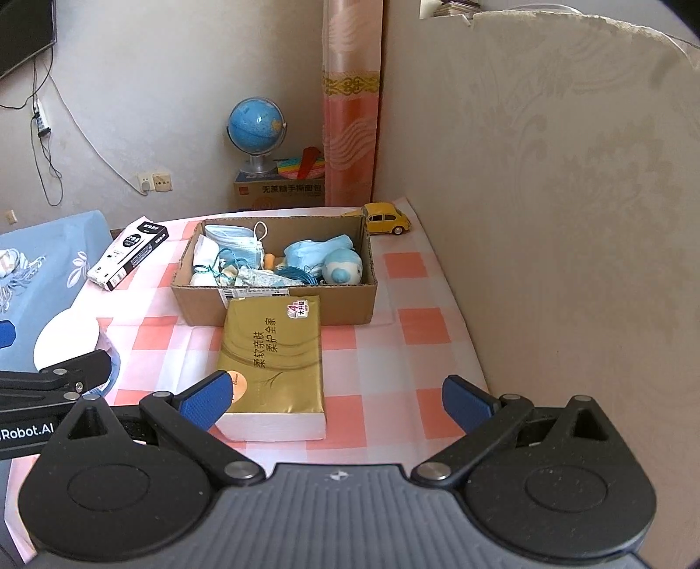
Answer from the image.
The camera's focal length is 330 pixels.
the padded headboard camera distance ... 20cm
distance the gold tissue pack at (275, 363) to the cardboard box at (343, 306) ... 11cm
range to the blue plush toy ... 35cm
point-to-point distance the blue plush toy at (344, 269)–the yellow toy car at (387, 218) ... 19cm
